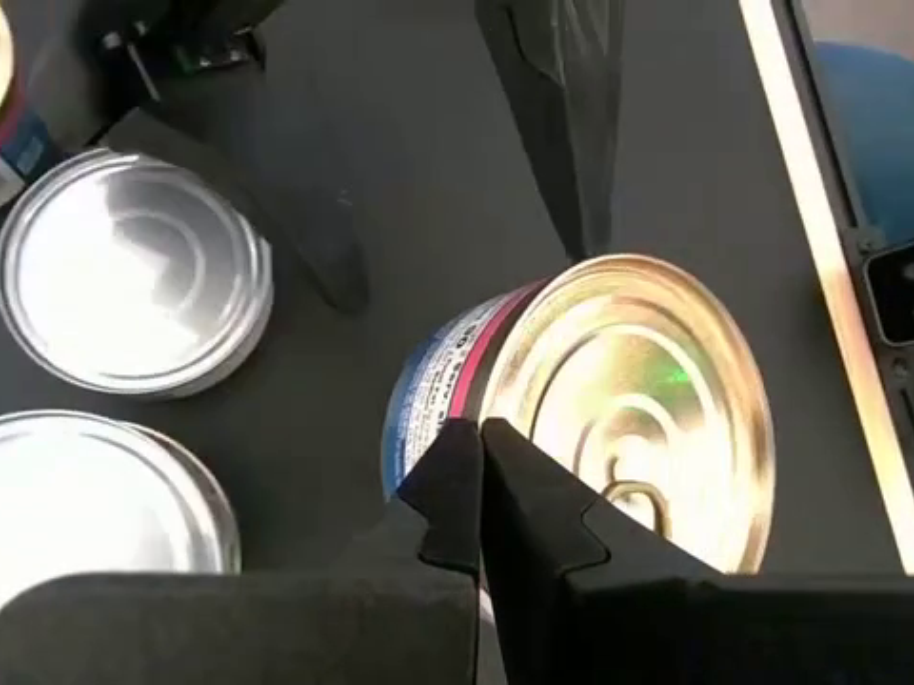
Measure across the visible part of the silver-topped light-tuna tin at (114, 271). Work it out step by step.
True size: about 8.7 cm
Edges: (3, 234), (265, 322)
Size in the image = sqrt((265 - 3)^2 + (322 - 234)^2) = 276 px
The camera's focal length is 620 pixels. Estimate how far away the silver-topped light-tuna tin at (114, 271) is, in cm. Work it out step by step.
Depth = focal length * true size / size in the image = 620 * 8.7 / 276 = 19.5 cm
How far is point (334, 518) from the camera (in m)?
0.230
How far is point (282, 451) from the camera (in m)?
0.231
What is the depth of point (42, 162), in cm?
22.8
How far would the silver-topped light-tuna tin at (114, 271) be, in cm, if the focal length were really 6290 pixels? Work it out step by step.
Depth = focal length * true size / size in the image = 6290 * 8.7 / 276 = 198.3 cm
